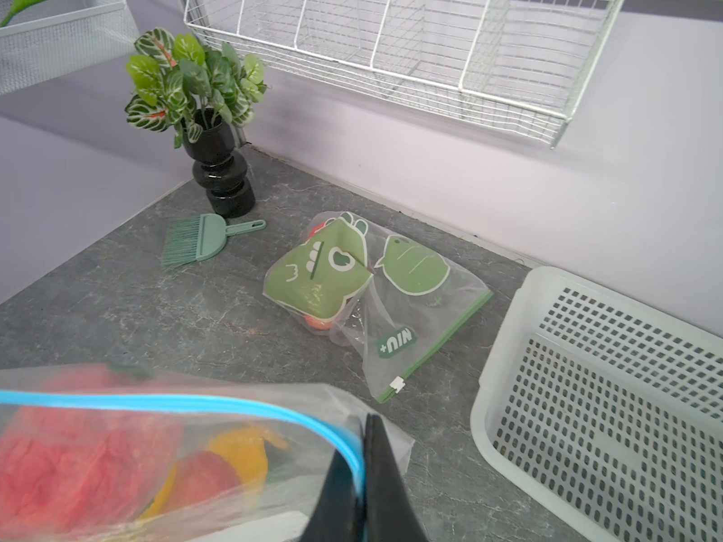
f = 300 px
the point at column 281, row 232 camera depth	0.623 m
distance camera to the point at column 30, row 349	0.472 m
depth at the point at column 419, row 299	0.433 m
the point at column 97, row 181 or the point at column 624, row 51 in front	The point at column 624, row 51
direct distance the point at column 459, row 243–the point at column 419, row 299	0.221 m
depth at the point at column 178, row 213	0.659 m
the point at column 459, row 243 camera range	0.602 m
